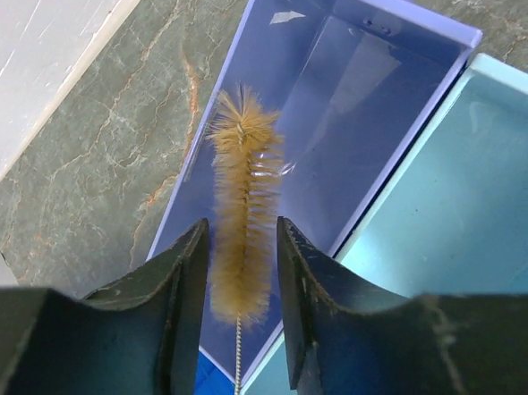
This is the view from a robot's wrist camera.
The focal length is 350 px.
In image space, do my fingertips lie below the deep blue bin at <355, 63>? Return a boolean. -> True
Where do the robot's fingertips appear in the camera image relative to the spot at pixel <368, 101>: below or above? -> Below
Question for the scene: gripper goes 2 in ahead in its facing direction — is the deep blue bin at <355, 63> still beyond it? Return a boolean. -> True
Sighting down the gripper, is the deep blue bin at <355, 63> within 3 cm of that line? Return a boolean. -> False
